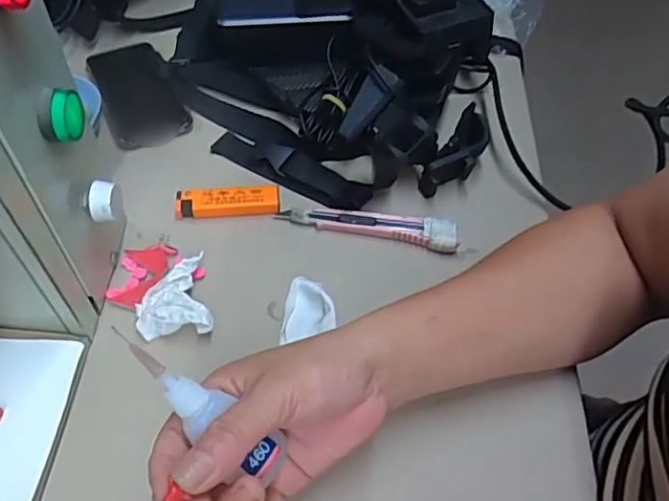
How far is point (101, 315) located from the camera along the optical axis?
15.25 inches

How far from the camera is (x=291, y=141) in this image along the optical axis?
475 millimetres

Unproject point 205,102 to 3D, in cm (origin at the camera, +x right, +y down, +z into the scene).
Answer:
(-11.9, -13.6, 51.8)

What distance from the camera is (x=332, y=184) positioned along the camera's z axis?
1.509 feet

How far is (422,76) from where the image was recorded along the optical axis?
47.8 centimetres

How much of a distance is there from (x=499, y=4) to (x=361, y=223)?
329 mm

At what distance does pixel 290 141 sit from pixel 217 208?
8.8 centimetres

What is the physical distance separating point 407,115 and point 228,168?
0.507ft

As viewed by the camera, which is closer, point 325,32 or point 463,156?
point 463,156

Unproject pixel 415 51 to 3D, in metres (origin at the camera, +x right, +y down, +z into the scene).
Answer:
(0.068, -0.168, 0.486)

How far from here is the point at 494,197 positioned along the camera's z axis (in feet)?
1.55

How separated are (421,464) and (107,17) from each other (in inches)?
21.06

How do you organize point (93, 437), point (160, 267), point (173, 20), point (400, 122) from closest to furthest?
point (93, 437), point (160, 267), point (400, 122), point (173, 20)

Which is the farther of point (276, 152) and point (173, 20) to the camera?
point (173, 20)

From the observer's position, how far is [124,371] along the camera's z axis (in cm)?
36.9

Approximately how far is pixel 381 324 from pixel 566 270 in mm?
123

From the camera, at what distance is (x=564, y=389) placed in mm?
360

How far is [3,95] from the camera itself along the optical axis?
0.25 metres

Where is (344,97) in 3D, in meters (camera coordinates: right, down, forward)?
(0.008, -0.132, 0.494)

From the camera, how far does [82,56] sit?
1.814ft

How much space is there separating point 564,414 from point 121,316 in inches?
11.48

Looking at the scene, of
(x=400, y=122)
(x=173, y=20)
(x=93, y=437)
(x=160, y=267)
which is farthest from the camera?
(x=173, y=20)

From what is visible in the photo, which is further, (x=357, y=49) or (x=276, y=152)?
(x=357, y=49)
